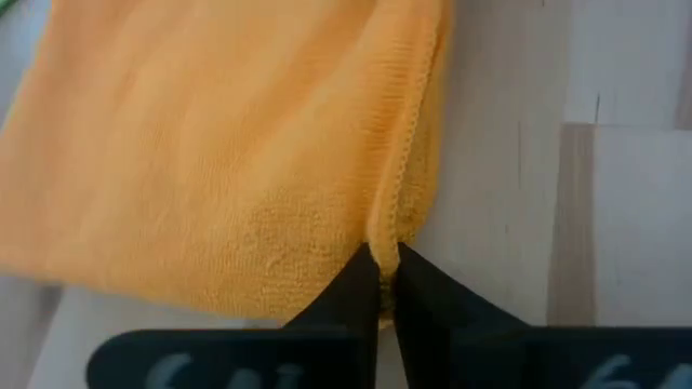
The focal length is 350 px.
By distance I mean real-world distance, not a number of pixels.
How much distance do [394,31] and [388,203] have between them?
59mm

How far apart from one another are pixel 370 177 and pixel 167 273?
77 mm

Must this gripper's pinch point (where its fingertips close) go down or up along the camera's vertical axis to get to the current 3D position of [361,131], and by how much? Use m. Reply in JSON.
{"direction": "up", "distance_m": 0.040}

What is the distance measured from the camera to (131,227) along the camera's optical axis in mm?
129

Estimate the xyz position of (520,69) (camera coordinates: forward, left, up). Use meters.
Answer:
(0.115, -0.057, 0.043)

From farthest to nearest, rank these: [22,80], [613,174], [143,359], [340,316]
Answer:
[22,80]
[613,174]
[340,316]
[143,359]

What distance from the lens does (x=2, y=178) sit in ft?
0.508

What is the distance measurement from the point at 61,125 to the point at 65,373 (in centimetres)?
10.6

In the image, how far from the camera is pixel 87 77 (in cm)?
16.3

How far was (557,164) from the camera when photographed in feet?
0.342

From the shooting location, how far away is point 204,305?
11.4 centimetres

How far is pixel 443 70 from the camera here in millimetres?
118

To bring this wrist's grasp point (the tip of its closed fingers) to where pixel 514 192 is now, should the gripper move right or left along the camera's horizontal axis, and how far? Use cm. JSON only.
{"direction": "right", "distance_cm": 4.0}

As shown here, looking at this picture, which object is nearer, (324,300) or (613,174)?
(324,300)

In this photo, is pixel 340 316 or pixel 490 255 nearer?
pixel 340 316

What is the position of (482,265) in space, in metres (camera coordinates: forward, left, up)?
(0.102, -0.039, -0.020)

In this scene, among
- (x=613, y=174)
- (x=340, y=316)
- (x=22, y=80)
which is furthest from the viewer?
(x=22, y=80)

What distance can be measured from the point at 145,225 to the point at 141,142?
3.7 cm

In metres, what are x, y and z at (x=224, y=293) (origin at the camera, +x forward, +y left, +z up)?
(0.112, 0.040, -0.031)

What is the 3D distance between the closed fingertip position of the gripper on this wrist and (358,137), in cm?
3.9

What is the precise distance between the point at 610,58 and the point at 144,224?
0.167 m

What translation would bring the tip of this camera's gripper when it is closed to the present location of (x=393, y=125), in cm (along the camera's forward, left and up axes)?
(0.2, -0.4, 4.2)

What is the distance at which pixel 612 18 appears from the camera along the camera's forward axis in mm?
111

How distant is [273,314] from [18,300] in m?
0.120

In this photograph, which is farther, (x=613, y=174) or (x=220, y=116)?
(x=220, y=116)

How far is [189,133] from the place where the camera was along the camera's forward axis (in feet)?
0.444

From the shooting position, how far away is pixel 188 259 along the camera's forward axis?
0.385 feet
